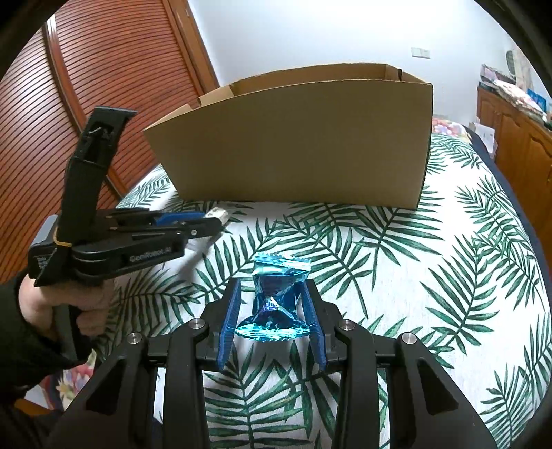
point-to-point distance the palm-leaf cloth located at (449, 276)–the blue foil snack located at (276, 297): 13.8 centimeters
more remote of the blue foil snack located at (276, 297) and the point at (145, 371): the blue foil snack located at (276, 297)
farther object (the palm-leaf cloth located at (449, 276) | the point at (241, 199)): the point at (241, 199)
